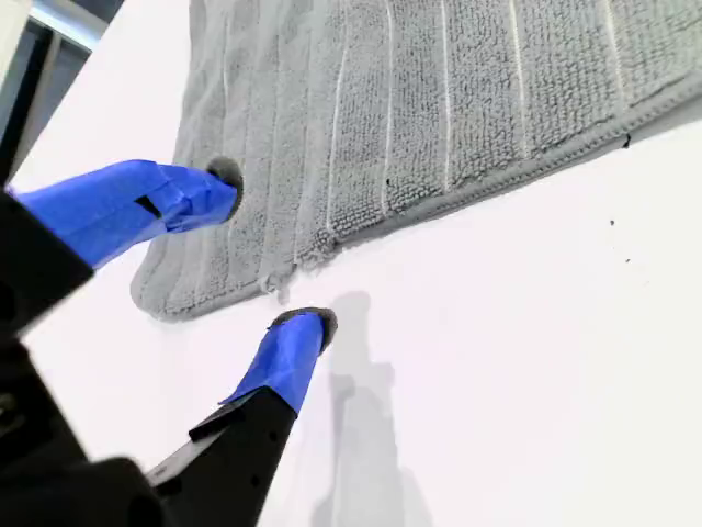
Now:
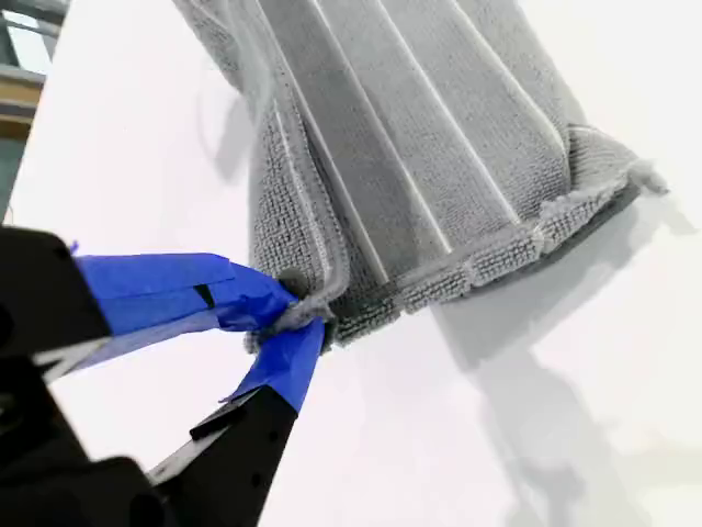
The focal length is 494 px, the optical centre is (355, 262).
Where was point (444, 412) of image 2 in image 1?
[170, 332]
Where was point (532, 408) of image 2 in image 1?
[223, 334]
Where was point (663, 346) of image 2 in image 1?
[317, 277]
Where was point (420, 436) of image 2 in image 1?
[146, 354]
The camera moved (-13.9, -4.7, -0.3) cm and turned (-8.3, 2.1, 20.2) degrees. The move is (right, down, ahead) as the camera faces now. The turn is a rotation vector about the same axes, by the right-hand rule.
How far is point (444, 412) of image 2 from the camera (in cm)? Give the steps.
Match in image 1: (170, 332)
Lens distortion: small
Without the rotation = (170, 332) rotated by (8.3, -2.1, -20.2) degrees = (176, 324)
Disparity in x = 176 − 444 = -268 px
Pixels from centre = 176 − 355 = -179 px
Depth = (focal length × move right − pixels from centre × move ahead) ÷ disparity = (494 × (-13.9) − (-179) × (-0.3)) ÷ (-268) = (-6866.6 − 53.7) ÷ (-268) = -6920.3 ÷ (-268) = 25.8 cm
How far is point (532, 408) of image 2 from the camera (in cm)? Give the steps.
Match in image 1: (223, 334)
Lens distortion: small
Without the rotation = (223, 334) rotated by (8.3, -2.1, -20.2) degrees = (227, 308)
Disparity in x = 227 − 532 = -305 px
Pixels from centre = 227 − 355 = -128 px
Depth = (focal length × move right − pixels from centre × move ahead) ÷ disparity = (494 × (-13.9) − (-128) × (-0.3)) ÷ (-305) = (-6866.6 − 38.4) ÷ (-305) = -6905 ÷ (-305) = 22.6 cm
